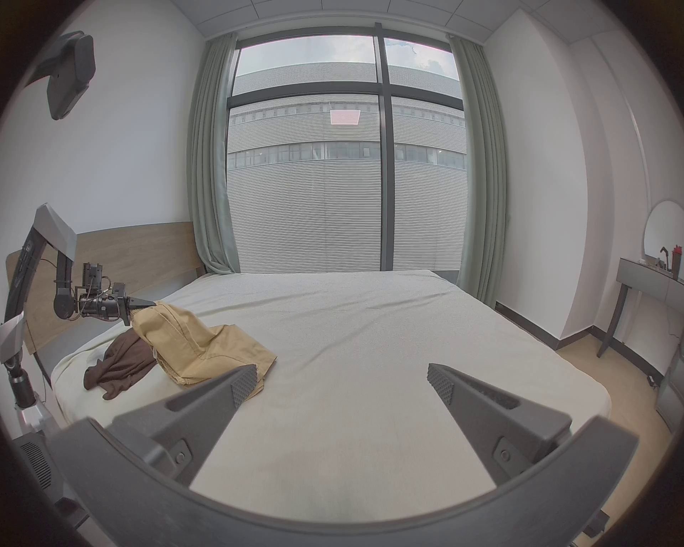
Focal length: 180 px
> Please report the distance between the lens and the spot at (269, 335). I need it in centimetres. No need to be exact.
About 63 cm.
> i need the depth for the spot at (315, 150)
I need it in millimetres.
About 1362 mm.
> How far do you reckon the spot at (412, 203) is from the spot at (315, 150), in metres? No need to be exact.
About 0.93 m.
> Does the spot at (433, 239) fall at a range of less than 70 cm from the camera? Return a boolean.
False
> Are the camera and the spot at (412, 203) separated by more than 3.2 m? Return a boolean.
False
